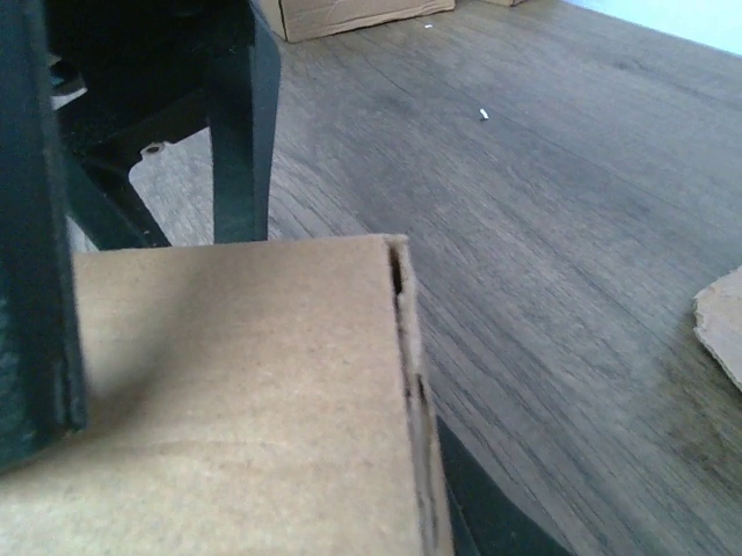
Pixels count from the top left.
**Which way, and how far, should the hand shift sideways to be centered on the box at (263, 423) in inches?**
0.5 inches left

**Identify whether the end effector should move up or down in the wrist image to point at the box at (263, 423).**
up

